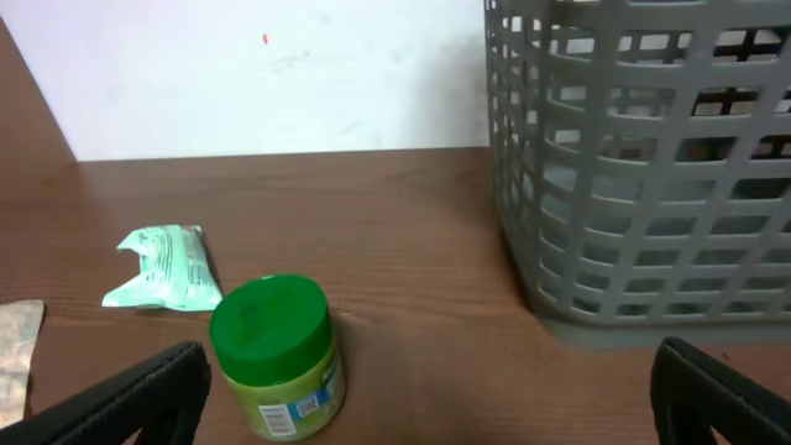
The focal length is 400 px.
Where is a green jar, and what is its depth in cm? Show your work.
Pixel: (270, 329)
Opposite edges: (226, 377), (335, 340)
Span in pixels = √((335 − 226)² + (377 − 340)²) = 115 px
Real span ≈ 6.1 cm
Depth = focal length × real span / span in pixels = 400 × 6.1 / 115 = 21.2 cm
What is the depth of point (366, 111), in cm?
60.4
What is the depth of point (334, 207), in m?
0.494
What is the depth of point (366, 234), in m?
0.442
